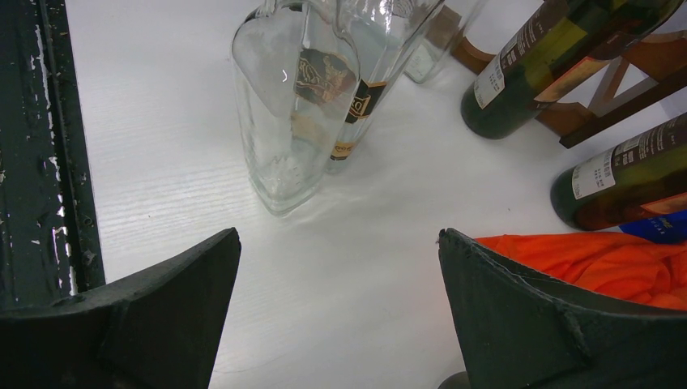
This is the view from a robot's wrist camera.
Laying a cloth over one half of the frame, left or right, which half leaves the dark green wine bottle seen at (578, 32) covered?

right

If an object sitting exactly at the photo's centre swapped places with the orange cloth seen at (628, 267), which way would the orange cloth seen at (628, 267) move, left or right?

left

